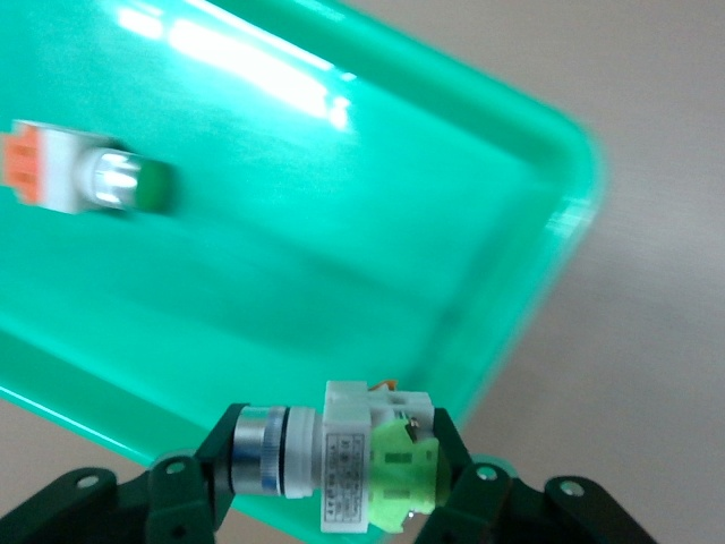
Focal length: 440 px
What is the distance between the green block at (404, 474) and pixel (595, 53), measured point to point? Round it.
Just about 20 centimetres.
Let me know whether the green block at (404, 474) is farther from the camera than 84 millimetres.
yes
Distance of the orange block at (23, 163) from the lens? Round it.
That's 20 centimetres.
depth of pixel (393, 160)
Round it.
About 22 centimetres from the camera.
